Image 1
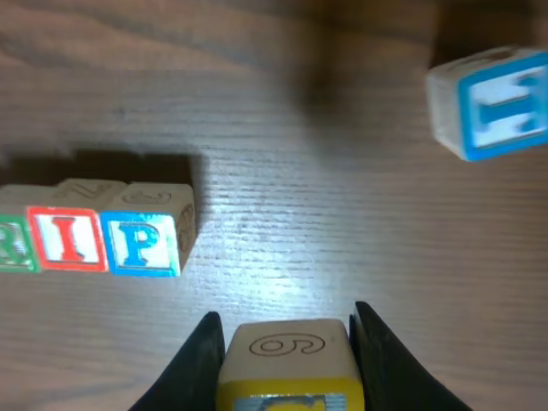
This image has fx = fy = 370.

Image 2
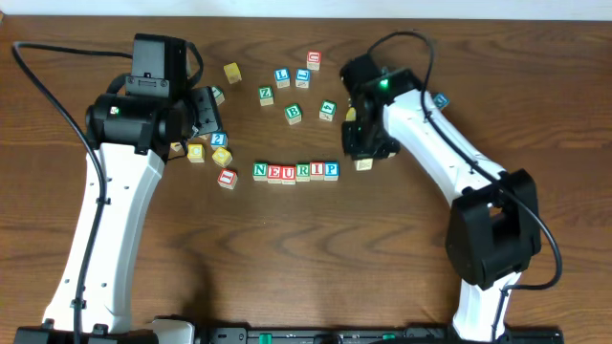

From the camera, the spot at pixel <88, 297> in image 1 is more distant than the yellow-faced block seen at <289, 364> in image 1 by 12.2 cm.
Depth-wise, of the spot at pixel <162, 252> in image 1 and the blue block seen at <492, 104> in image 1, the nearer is the blue block seen at <492, 104> in image 1.
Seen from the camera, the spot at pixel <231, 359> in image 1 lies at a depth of 8.1 cm.
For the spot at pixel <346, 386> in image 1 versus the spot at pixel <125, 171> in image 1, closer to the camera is the spot at pixel <346, 386> in image 1.
